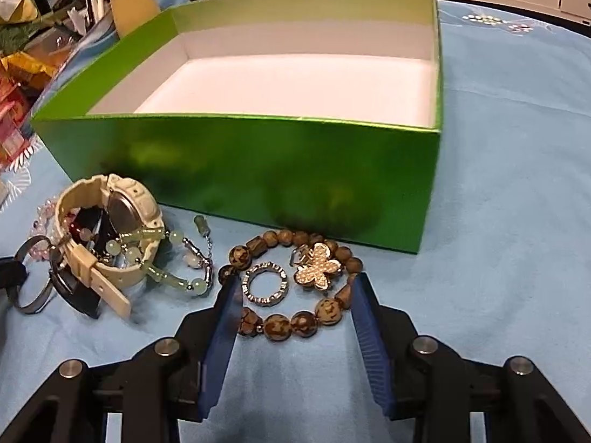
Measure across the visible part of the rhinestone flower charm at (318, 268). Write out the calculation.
Actual size ~ 1.9 cm
Endpoints: (307, 285), (330, 250)
Size in pixels = sqrt((330 - 307)**2 + (285 - 250)**2) = 42 px
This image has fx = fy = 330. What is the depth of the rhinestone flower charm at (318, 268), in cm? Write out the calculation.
Depth = focal length * actual size / size in pixels = 330 * 1.9 / 42 = 14.9 cm
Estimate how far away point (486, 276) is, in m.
0.137
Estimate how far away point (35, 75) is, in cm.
36.3
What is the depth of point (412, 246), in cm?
14.9
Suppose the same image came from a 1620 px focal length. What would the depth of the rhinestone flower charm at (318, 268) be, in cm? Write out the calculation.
Depth = focal length * actual size / size in pixels = 1620 * 1.9 / 42 = 73.3 cm
